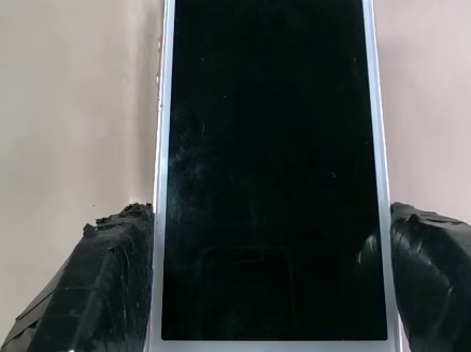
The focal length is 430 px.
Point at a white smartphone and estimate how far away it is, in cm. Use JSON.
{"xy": [273, 311], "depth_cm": 9.1}
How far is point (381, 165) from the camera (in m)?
0.10
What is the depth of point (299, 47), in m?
0.11
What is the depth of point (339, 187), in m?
0.10
